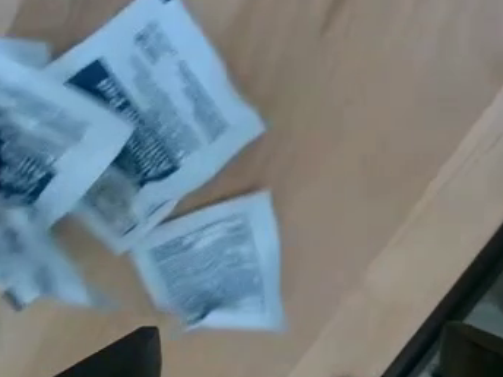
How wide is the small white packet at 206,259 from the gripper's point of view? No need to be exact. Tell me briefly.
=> Close to 5 cm.
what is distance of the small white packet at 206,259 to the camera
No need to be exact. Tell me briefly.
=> About 15 cm from the camera.
